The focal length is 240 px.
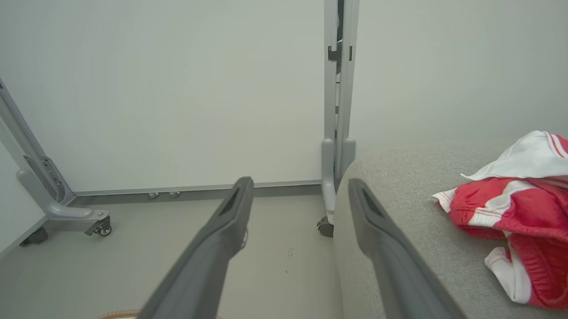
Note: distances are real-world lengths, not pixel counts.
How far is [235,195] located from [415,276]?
0.223 ft

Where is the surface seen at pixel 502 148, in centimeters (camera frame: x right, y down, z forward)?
(37.1, -1.8, 38.3)

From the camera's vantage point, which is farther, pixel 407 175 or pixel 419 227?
pixel 407 175

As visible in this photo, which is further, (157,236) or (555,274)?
(157,236)

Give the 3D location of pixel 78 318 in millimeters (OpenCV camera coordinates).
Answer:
(-499, 385, 559)

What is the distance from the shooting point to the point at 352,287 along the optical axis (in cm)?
34.0

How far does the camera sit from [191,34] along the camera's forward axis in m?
0.622

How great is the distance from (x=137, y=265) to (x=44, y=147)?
1.740 ft

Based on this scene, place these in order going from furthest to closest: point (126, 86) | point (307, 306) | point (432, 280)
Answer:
point (126, 86) > point (307, 306) > point (432, 280)

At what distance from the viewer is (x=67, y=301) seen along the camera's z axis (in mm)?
600

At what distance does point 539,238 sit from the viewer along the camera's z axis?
18.3 centimetres

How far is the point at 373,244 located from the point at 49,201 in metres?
1.044

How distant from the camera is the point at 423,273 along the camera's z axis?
6.2cm

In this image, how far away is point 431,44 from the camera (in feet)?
1.992

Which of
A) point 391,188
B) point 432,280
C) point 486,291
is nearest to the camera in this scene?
point 432,280

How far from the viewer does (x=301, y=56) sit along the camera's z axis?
0.642 metres

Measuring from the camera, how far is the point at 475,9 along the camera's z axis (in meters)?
0.563

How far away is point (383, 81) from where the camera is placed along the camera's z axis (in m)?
0.659

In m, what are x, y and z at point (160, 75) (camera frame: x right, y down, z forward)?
(-0.344, -0.235, 0.675)

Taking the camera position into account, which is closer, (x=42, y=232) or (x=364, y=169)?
(x=364, y=169)

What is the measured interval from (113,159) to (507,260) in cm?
99.3

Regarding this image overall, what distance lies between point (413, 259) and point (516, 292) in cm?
21.2

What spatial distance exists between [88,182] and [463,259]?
3.573 feet
